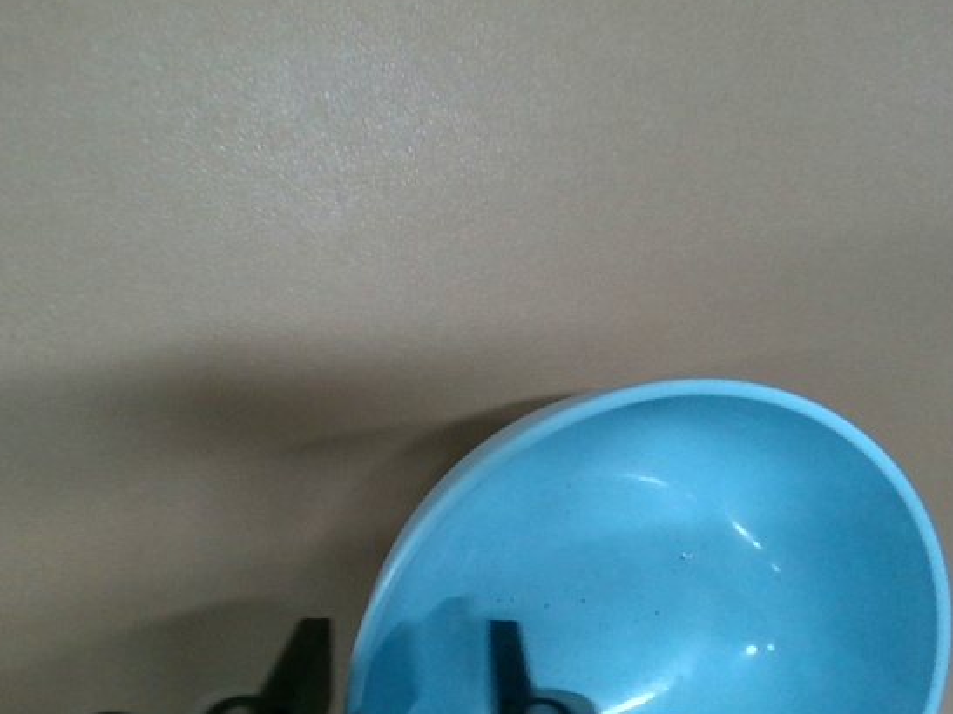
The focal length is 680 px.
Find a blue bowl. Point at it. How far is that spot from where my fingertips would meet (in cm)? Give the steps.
Where the fingertips would meet: at (409, 659), depth ≈ 16.4 cm
Blue bowl: at (708, 552), depth ≈ 18.4 cm
Ahead = object depth - fingertip depth = 18.4 - 16.4 = 2.0 cm
Right of the fingertips ≈ 8.0 cm
Down from the fingertips ≈ -2.2 cm
Total distance = √(ahead² + right² + down²) = √(2.0² + 8.0² + (-2.2)²) = 8.5 cm
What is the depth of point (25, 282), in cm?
14.8
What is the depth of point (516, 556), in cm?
17.6
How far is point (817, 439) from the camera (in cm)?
14.5
